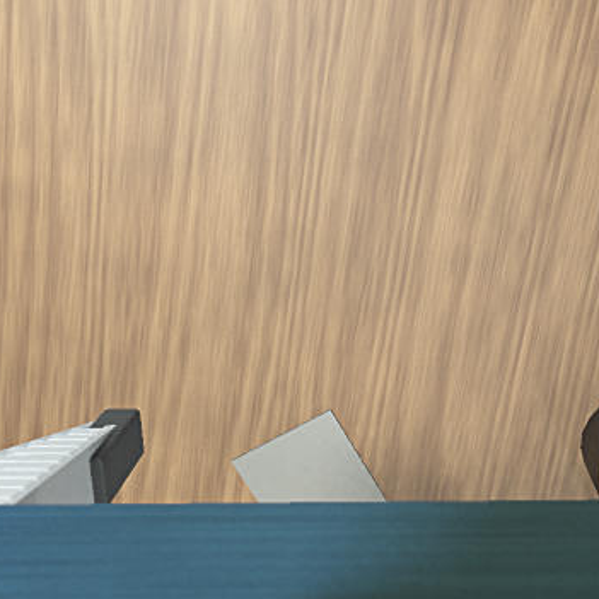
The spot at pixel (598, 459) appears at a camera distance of 12.1 inches.
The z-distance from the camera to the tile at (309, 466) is 13.9 inches.
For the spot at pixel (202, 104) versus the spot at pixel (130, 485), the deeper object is the spot at pixel (130, 485).
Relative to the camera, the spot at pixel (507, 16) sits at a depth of 10.7 inches.
